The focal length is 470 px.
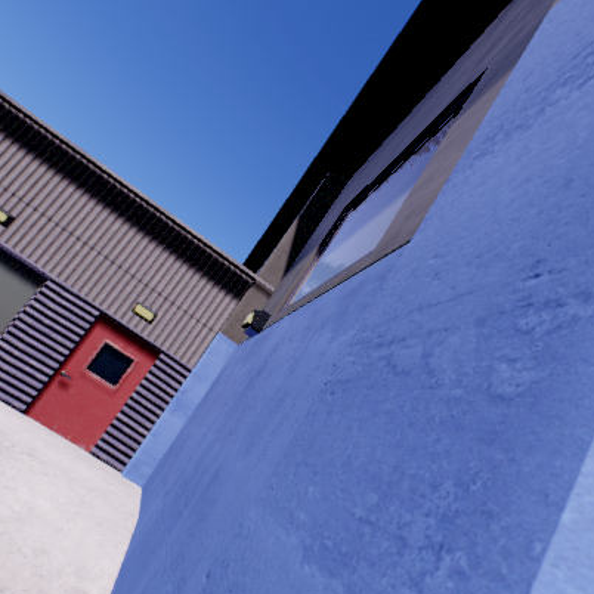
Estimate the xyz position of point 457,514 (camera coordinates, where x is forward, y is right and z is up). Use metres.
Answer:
(0.54, 0.19, -0.26)

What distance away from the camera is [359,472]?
0.82 meters

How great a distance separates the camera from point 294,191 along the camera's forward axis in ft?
45.5

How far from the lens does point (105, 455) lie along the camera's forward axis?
30.6 feet

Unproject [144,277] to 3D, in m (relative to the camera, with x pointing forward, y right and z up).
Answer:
(10.32, -3.31, 0.39)

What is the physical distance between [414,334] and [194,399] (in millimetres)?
9440

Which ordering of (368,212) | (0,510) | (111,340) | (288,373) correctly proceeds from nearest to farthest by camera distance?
(288,373), (0,510), (368,212), (111,340)

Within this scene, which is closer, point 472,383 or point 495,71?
point 472,383

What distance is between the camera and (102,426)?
375 inches

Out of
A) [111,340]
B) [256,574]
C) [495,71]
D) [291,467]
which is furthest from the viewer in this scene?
[111,340]

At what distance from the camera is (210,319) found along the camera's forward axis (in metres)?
10.5

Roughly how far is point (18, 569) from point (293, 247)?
324 inches

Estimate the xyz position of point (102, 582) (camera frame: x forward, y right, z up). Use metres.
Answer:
(5.06, -2.20, -3.25)

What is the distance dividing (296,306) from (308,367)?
268 centimetres

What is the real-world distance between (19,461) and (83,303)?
164 inches

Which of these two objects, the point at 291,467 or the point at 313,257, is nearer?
the point at 291,467

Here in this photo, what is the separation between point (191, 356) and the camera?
1025 centimetres

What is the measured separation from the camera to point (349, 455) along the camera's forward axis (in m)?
0.89

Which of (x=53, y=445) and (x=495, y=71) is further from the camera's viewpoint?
(x=53, y=445)

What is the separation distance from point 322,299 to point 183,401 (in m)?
5.85

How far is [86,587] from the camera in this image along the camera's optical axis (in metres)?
4.84

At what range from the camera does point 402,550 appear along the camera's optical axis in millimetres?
582

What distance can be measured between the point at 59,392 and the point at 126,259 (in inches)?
121
